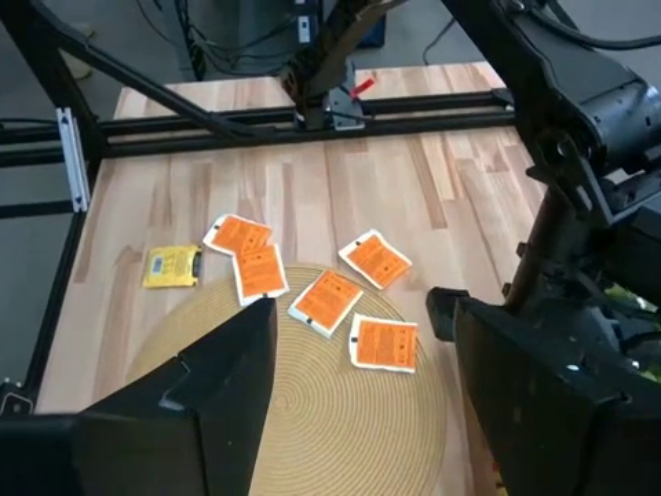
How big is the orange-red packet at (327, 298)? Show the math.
Physical span ≈ 8.0 cm
Edges: (308, 324), (344, 277)
Span in pixels = √((344 - 308)² + (324 - 277)²) = 59 px
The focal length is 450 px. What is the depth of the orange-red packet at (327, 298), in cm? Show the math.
Distance = focal length × physical span / span in pixels = 450 × 8.0 / 59 = 61.0 cm
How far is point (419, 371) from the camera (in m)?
0.533
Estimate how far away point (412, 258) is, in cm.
62.4
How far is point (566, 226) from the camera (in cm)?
31.8
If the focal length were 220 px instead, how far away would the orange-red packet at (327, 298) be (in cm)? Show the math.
Distance = focal length × physical span / span in pixels = 220 × 8.0 / 59 = 29.8 cm
